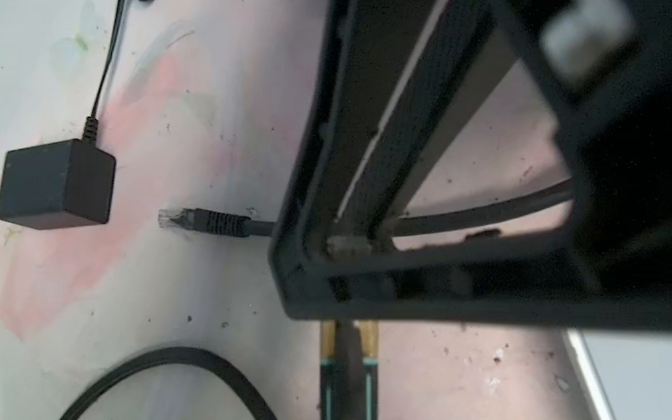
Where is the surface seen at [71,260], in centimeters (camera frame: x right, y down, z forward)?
(-14.1, 2.6, 23.9)

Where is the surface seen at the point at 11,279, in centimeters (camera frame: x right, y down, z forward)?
(-18.3, 3.8, 25.4)

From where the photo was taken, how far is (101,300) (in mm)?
224

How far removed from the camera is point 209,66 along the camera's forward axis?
235mm

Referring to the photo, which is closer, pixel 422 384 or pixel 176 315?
pixel 422 384

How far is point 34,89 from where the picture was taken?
28.9 cm

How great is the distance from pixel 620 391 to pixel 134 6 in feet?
0.957

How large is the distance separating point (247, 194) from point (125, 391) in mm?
102

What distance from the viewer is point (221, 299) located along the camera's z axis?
19.7cm

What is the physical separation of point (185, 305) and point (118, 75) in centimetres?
13.6

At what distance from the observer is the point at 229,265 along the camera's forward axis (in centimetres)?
20.0

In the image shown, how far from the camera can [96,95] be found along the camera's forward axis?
0.264m

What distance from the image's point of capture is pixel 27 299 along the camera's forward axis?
0.803ft

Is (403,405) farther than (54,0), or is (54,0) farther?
(54,0)

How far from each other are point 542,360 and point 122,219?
20.4 cm

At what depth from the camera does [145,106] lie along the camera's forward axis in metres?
0.246

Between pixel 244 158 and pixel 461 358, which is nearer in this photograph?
pixel 461 358
